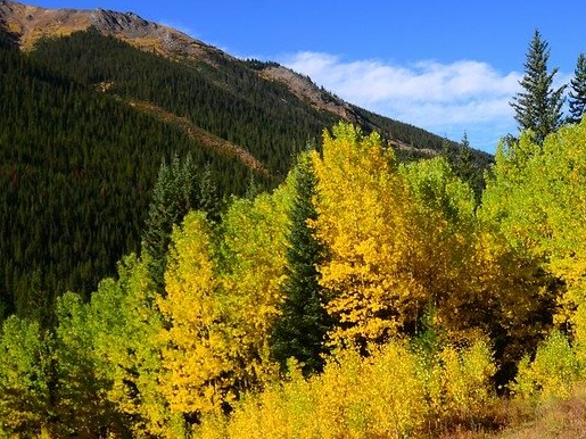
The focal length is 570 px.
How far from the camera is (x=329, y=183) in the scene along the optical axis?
67.5 ft

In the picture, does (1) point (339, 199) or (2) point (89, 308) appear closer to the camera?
(1) point (339, 199)

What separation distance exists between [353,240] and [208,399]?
349 inches

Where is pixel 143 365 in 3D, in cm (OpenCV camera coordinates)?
(-734, 727, 2884)

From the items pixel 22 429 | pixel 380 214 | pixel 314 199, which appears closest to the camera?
pixel 380 214

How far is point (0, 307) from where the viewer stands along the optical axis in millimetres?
77785

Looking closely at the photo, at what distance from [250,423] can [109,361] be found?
22.0 meters

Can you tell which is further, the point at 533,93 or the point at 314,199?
the point at 533,93

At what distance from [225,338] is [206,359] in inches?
49.3

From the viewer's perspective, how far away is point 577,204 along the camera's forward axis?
2095cm

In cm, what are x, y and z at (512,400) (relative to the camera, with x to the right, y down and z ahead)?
(650, 538, 1629)

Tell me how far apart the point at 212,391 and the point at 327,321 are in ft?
17.8

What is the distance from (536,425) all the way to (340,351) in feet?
22.4

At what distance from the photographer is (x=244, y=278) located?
82.2 feet

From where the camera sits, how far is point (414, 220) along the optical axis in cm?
2019

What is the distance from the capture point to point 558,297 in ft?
75.2

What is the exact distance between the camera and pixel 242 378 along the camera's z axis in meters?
25.0

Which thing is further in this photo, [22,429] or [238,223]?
[22,429]

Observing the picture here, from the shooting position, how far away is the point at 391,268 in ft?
65.2

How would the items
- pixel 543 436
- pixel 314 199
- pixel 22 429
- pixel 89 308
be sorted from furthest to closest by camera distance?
1. pixel 89 308
2. pixel 22 429
3. pixel 314 199
4. pixel 543 436

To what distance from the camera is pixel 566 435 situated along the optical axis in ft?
37.0

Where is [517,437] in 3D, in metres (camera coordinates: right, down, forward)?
(5.14, 5.01, 12.59)

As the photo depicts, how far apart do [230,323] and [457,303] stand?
31.1ft
